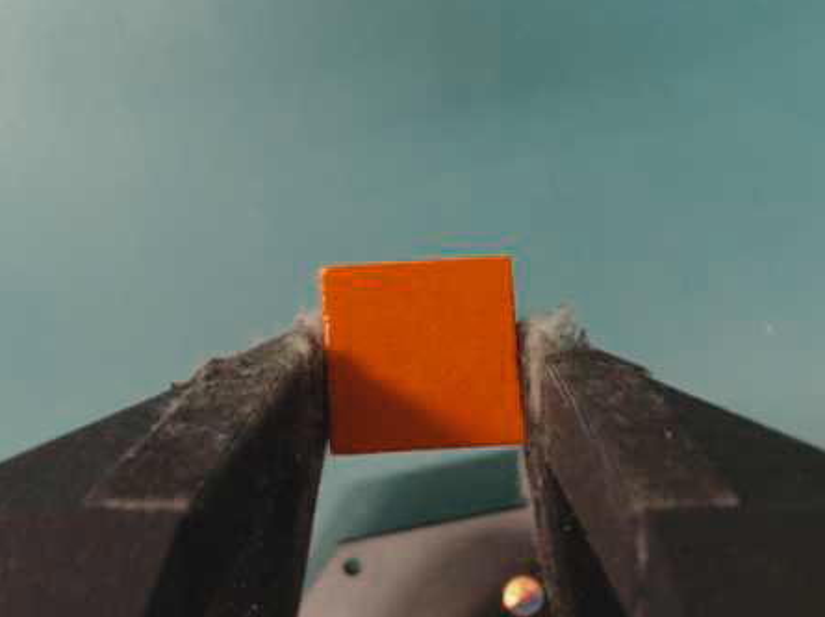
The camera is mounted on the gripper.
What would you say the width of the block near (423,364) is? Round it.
1 in
